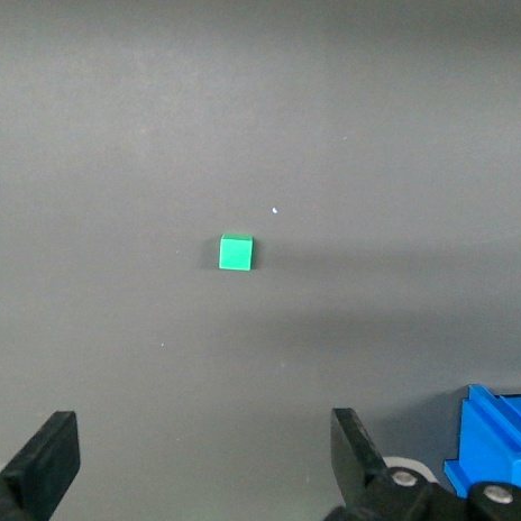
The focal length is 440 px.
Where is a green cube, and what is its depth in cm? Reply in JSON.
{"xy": [236, 247], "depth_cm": 50.2}
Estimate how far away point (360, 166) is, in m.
0.51
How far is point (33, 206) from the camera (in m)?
0.53
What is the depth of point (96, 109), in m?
0.50
